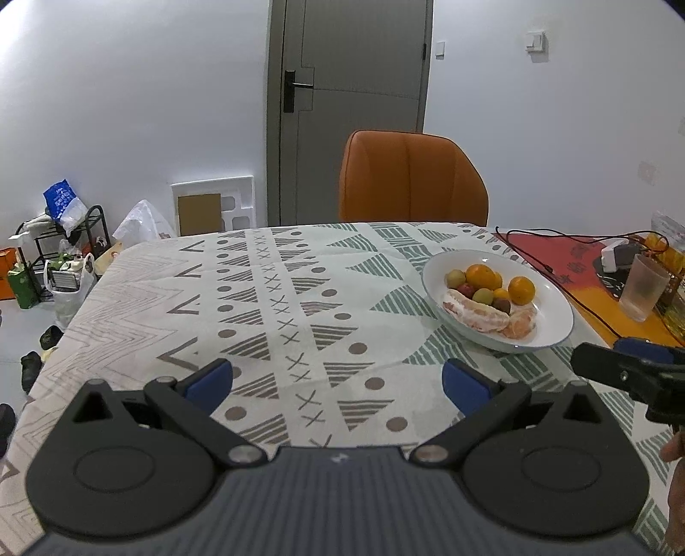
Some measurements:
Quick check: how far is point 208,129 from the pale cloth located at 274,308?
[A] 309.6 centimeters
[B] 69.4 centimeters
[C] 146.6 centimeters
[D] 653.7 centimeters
C
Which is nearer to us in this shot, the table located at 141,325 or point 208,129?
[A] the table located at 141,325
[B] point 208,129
A
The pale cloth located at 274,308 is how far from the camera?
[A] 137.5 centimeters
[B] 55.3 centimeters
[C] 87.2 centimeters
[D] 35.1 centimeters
D
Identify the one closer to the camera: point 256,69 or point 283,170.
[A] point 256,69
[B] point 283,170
A
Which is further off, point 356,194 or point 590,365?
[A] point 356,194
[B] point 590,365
A
